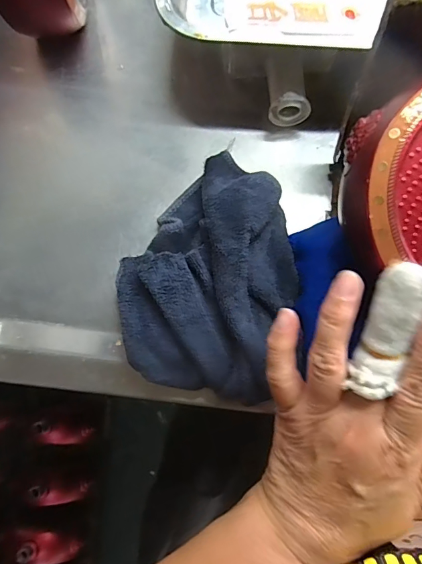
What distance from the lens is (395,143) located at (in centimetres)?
20.2

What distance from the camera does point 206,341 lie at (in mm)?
265

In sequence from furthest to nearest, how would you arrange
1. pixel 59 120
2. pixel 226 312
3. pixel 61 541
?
pixel 61 541, pixel 59 120, pixel 226 312

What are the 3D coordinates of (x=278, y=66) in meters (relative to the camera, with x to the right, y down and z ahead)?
(0.054, -0.171, 0.337)

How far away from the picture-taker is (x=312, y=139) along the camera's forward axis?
1.145 ft

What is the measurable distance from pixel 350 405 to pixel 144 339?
12.9cm

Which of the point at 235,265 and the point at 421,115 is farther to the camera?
the point at 235,265

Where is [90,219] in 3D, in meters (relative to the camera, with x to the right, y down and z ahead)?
(-0.097, -0.050, 0.339)

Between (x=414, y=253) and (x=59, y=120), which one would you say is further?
(x=59, y=120)

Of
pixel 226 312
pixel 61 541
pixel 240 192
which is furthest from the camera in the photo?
pixel 61 541

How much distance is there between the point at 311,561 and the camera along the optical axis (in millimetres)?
220

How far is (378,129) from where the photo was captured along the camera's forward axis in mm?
210

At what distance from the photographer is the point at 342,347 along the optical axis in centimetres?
21.3

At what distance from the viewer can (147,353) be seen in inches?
10.64

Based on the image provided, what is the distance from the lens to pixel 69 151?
36.0 cm

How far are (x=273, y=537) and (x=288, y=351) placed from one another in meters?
0.10

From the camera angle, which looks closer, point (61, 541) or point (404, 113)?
point (404, 113)

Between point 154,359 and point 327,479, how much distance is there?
122mm

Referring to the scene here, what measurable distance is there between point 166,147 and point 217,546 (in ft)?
0.94

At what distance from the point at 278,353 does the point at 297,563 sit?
0.362 feet

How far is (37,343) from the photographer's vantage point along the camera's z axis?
0.998ft

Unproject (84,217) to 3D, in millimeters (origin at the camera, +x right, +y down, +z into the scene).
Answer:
(-102, -51, 340)

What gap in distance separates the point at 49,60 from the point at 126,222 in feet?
0.59
